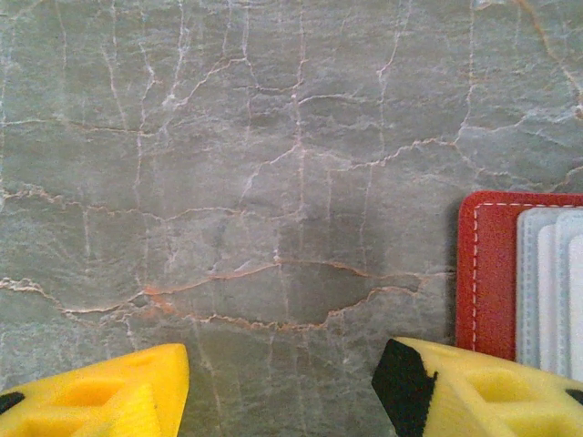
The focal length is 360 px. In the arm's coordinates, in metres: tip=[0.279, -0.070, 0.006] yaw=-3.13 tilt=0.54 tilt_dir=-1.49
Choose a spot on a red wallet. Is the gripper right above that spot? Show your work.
Red wallet: pixel (488, 213)
Going straight down, the gripper lands at: (291, 351)
Gap right in the picture ~ 0.048 m
Gap up in the picture ~ 0.034 m
Picture right, in the arm's axes = (cos(yaw), sin(yaw)) = (cos(-3.13), sin(-3.13)) = (-1.000, -0.012)
Picture up, in the arm's axes = (-sin(yaw), cos(yaw)) = (0.012, -1.000)
Move = gap right * picture right + gap up * picture up = 0.048 * (-1.000, -0.012) + 0.034 * (0.012, -1.000) = (-0.048, -0.035) m
Target = tip + move = (0.279, -0.070) + (-0.048, -0.035) = (0.231, -0.105) m
Distance to move = sqrt((-0.048)**2 + (-0.035)**2) = 0.059 m
Lined up (within 0.02 m)? 0.059 >= 0.02, so no
